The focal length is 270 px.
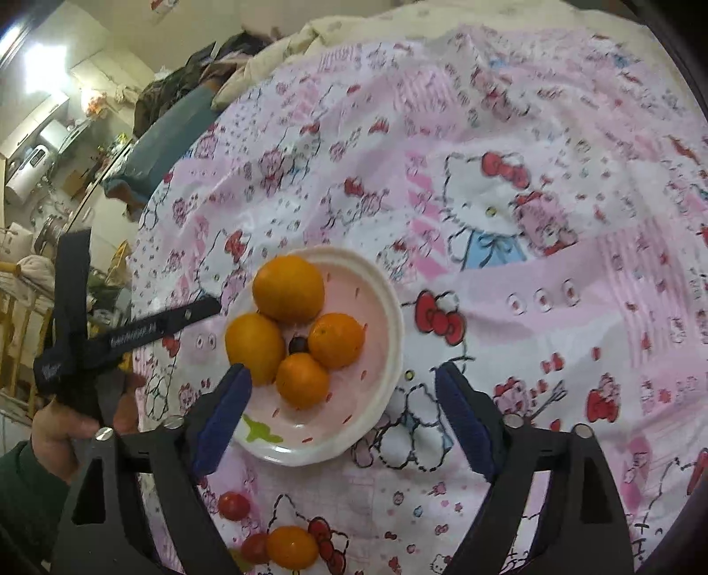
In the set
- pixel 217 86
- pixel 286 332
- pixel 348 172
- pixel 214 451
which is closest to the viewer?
pixel 214 451

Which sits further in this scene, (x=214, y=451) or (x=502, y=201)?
(x=502, y=201)

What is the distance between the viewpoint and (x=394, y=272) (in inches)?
8.92

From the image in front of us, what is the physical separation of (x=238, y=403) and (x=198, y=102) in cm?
78.4

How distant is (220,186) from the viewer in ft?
1.213

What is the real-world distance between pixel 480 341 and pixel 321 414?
13.8 centimetres

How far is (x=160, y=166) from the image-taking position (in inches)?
16.37

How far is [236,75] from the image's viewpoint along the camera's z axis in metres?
0.558

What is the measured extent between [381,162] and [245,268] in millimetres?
198

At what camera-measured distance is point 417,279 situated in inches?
8.31

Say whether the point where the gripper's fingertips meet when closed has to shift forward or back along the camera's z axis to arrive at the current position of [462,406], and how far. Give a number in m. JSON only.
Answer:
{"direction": "back", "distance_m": 0.047}

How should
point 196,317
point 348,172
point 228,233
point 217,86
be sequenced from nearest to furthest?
point 196,317 < point 348,172 < point 228,233 < point 217,86

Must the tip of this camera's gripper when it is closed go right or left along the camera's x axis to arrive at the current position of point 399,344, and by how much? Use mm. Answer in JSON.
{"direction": "right", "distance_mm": 37}

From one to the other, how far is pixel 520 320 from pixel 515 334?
10 millimetres

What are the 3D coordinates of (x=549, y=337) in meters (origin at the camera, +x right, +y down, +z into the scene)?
(0.135, 0.028, 0.140)

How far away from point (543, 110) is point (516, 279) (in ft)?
0.741

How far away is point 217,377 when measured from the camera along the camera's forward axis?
269 millimetres

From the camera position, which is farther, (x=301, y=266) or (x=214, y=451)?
(x=301, y=266)

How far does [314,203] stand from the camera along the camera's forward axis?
0.963 ft

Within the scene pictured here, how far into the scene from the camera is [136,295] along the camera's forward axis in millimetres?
395

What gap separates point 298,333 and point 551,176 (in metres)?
0.277

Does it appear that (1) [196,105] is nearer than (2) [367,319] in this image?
No

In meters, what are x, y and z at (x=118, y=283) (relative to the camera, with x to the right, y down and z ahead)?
(-1.714, -0.083, 1.564)

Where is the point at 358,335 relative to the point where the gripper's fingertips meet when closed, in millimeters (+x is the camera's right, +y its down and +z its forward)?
(11, -5, 77)

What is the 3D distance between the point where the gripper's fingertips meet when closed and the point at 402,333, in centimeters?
6.6

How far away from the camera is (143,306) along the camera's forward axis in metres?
0.403

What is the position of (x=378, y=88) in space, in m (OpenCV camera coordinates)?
(0.049, -0.290, 0.302)
